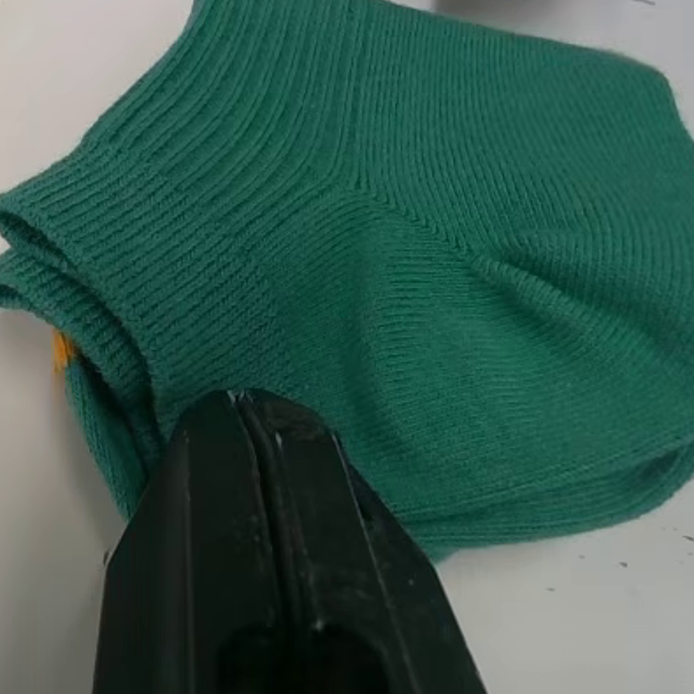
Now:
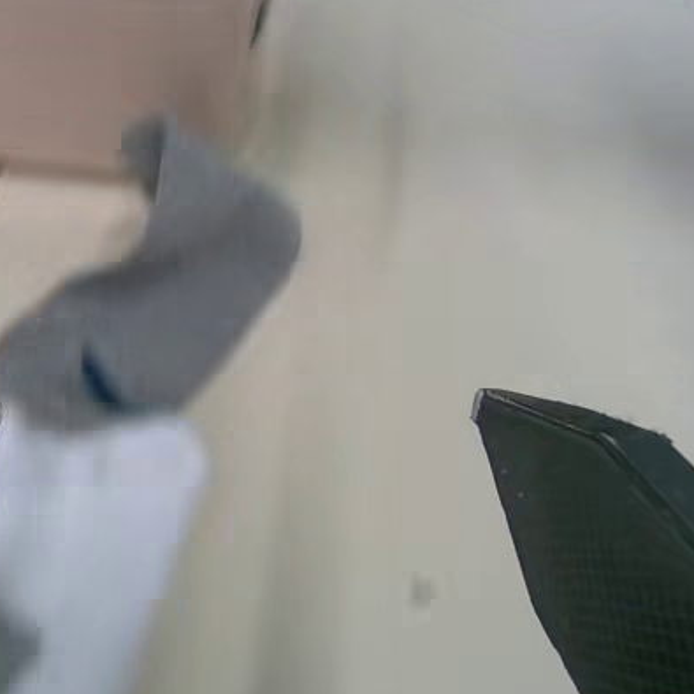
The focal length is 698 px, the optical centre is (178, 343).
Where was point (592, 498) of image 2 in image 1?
on the gripper
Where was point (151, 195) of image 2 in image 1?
out of view
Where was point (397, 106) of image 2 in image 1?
out of view
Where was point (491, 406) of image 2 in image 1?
on the gripper
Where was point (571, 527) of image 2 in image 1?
on the gripper
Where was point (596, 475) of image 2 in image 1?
on the gripper
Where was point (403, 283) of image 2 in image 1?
out of view
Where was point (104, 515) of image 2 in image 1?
out of view
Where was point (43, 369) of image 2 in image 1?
out of view
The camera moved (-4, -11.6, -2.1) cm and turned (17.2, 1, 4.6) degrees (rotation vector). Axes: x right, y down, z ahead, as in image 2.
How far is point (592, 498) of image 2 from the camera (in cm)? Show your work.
Match in image 1: it moves with the camera, so can't triangulate
Estimated depth ≈ 7.3 cm
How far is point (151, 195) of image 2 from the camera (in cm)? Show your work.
Match in image 1: out of view, so can't triangulate
Estimated depth ≈ 27.4 cm
